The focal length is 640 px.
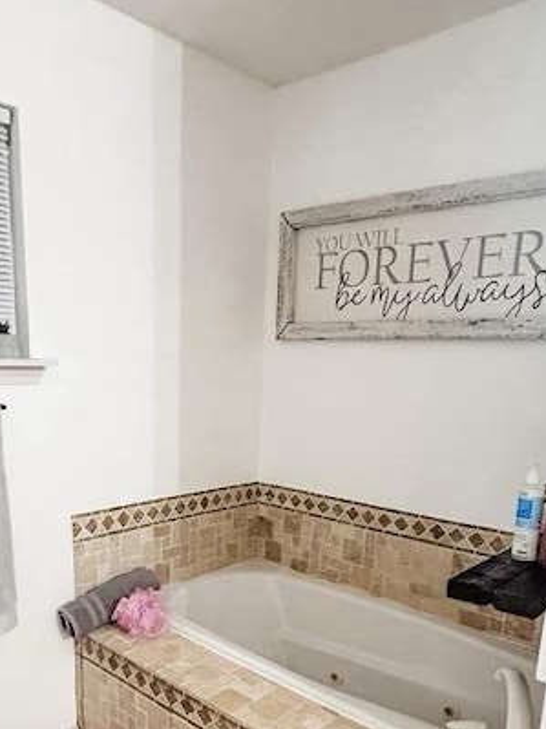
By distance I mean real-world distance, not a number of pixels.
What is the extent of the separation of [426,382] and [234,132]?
1240 millimetres

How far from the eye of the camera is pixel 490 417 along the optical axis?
232 cm

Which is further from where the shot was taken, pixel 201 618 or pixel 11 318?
pixel 201 618

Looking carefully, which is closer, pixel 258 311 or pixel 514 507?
pixel 514 507

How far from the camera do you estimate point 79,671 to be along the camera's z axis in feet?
6.97

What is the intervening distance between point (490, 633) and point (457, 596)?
0.74 m

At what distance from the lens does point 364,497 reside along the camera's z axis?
8.54ft

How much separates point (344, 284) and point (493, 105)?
736 mm

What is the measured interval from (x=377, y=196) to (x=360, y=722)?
1.85 meters

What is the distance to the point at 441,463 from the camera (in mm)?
2417

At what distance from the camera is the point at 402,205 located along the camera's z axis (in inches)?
99.7

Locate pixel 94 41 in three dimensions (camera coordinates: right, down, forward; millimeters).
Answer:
(-589, -990, 2256)

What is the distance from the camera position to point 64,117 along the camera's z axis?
7.14 ft

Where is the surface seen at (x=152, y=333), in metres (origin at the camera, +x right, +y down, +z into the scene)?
(-0.46, -0.09, 2.44)

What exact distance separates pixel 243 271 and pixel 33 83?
106 centimetres

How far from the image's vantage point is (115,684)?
196cm

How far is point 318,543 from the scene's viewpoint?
2719 mm

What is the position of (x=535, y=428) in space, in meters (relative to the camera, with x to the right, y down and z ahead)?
(0.86, 0.24, 2.22)

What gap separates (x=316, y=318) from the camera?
2.78 meters

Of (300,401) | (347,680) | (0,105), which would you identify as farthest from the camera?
(300,401)

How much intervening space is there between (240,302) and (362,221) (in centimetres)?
57

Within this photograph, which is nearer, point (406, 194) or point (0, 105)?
point (0, 105)

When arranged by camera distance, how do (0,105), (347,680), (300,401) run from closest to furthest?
(0,105), (347,680), (300,401)
